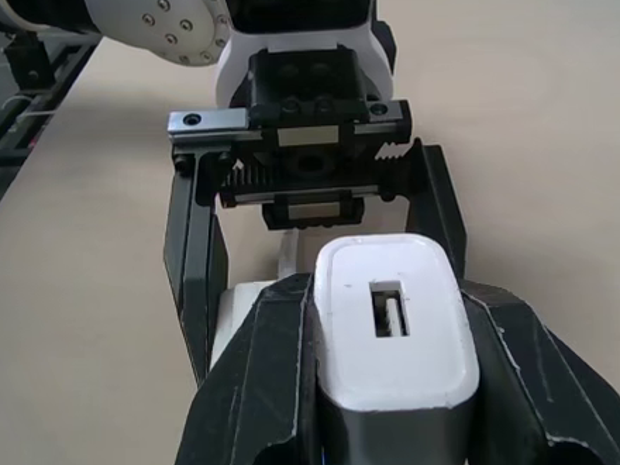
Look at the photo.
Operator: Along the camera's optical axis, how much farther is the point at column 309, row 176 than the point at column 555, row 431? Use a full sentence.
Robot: The front-to-back separation from the point at column 555, row 431 back to the point at column 309, row 176 is 4.7 inches.
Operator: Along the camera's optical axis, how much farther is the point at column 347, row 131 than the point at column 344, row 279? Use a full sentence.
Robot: The front-to-back separation from the point at column 344, row 279 back to the point at column 347, row 131 is 3.0 inches.
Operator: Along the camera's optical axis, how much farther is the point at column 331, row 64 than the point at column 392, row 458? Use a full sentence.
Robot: The front-to-back separation from the point at column 392, row 458 back to the point at column 331, row 64 is 3.6 inches.
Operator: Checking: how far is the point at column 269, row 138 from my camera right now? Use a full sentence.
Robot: The point at column 269, row 138 sits 6.4 inches from the camera.
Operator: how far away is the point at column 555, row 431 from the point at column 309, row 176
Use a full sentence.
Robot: The actual distance between the point at column 309, row 176 and the point at column 555, row 431 is close to 5.1 inches.
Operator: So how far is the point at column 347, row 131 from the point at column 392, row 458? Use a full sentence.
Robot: Between the point at column 347, row 131 and the point at column 392, row 458, the distance is 4.1 inches.
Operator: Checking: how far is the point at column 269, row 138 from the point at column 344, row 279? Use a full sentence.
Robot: The straight-line distance between the point at column 269, row 138 and the point at column 344, row 279 is 3.4 inches.
